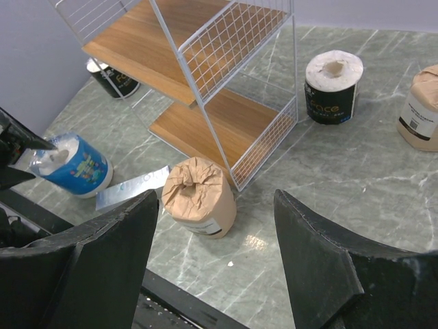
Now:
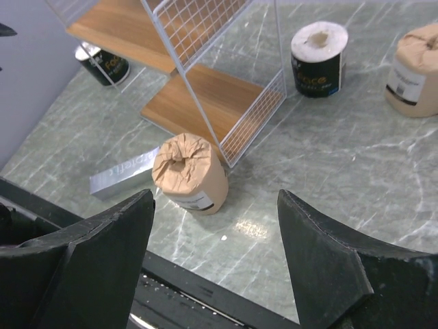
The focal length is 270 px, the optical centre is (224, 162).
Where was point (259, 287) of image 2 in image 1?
[265, 318]
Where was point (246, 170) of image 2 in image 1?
[255, 195]
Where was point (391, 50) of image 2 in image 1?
[403, 80]
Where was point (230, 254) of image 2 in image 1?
[237, 282]
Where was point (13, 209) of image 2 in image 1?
[17, 218]
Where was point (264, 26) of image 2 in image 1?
[277, 47]
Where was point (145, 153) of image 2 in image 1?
[153, 171]
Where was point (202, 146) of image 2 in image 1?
[214, 172]
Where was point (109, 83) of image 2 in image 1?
[119, 96]
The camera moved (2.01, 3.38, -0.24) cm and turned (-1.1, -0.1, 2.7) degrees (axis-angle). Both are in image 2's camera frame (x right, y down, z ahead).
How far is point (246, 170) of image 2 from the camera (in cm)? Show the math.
Match in image 1: (255, 195)
Lens distortion: small
Corrected for the turn = (255, 195) rotated by (1.1, 0.1, -2.7) degrees = (257, 188)
Shift in y = 188 - 170 = 18 px
Pixels from centre = 188 - 162 = 26 px
Depth = (focal length * move down - pixels from centre * move ahead) / shift = (270 * 3.38 - 26 * (-0.24)) / 18 = (912.6 - (-6.24)) / 18 = 918.84 / 18 = 51.0 cm
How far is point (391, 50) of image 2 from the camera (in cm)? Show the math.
Match in image 1: (403, 80)
Lens distortion: small
Corrected for the turn = (403, 80) rotated by (1.1, 0.1, -2.7) degrees = (401, 66)
Shift in y = 66 - 50 = 16 px
Pixels from centre = 66 - 162 = -96 px
Depth = (focal length * move down - pixels from centre * move ahead) / shift = (270 * 3.38 - (-96) * (-0.24)) / 16 = (912.6 - 23.04) / 16 = 889.56 / 16 = 55.6 cm
